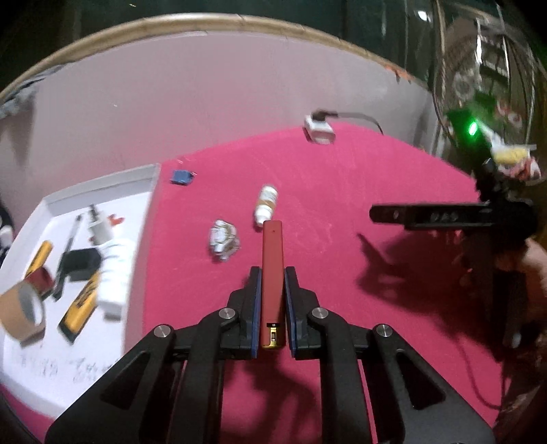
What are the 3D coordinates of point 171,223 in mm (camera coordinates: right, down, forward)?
(-114, -1, 222)

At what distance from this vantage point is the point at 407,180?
0.999ft

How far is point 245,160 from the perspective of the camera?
1.128 feet

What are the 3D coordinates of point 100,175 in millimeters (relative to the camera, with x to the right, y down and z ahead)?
(-308, -88, 282)

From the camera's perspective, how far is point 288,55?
14.63 inches

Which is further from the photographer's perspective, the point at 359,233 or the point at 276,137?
the point at 276,137

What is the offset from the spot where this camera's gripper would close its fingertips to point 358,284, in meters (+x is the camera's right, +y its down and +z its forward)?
(0.075, 0.017, 0.033)

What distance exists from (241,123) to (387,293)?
411mm

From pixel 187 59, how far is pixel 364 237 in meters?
0.399

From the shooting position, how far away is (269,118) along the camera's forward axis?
1.465 ft

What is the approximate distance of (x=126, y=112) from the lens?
25.9 cm

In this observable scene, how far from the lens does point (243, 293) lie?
0.317 ft

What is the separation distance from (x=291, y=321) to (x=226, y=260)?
0.118 metres

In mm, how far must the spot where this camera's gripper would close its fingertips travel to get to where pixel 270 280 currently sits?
20

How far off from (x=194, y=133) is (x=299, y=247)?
0.311 meters

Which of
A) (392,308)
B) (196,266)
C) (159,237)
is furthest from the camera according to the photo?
(159,237)

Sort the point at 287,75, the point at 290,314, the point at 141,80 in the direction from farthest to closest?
the point at 287,75 > the point at 141,80 > the point at 290,314

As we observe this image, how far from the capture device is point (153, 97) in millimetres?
275

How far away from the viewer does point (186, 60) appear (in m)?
0.268

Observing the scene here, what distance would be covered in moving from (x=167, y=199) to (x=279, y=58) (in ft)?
1.281

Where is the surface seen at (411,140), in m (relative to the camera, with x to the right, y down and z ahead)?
(0.962, -0.568, 1.118)

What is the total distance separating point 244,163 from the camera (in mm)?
336

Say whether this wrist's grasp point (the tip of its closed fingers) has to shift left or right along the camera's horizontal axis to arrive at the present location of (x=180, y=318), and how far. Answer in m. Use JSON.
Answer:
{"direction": "left", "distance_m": 0.068}

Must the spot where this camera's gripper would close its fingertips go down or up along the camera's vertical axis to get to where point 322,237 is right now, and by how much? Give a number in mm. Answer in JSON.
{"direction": "up", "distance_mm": 21}

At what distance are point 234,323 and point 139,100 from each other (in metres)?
0.377

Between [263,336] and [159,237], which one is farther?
[159,237]

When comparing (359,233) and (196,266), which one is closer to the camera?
(196,266)
